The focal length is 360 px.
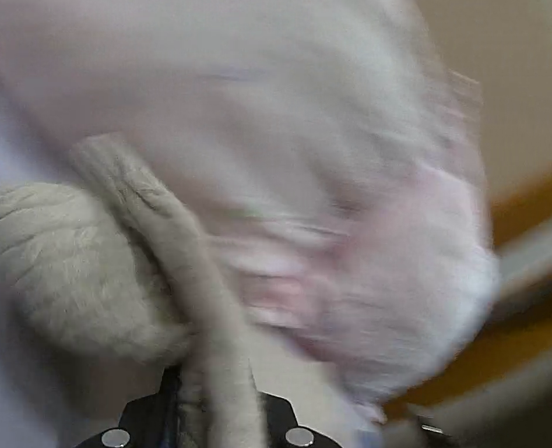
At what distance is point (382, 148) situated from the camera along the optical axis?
30.6 centimetres

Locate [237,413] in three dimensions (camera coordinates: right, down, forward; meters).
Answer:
(-0.008, 0.046, 0.078)

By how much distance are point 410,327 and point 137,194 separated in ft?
1.432

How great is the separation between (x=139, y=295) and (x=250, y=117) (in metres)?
0.156

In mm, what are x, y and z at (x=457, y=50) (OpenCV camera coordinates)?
(237, -225, 379)

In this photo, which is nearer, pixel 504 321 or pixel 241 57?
pixel 241 57

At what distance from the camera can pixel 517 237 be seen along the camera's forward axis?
2.154 ft

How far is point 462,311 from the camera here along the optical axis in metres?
0.499

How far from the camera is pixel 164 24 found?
6.79 inches

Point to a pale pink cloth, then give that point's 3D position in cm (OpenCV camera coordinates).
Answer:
(211,76), at (-3.4, -8.9, 20.0)

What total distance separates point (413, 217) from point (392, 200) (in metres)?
0.053

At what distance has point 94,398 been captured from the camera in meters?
0.167

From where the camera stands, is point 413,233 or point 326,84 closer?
point 326,84

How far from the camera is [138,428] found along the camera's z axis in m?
0.070

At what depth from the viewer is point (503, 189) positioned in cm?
55.6

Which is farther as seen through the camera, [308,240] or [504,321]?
[504,321]

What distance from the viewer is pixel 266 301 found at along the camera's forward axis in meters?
0.346

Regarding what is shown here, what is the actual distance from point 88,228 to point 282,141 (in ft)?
0.556
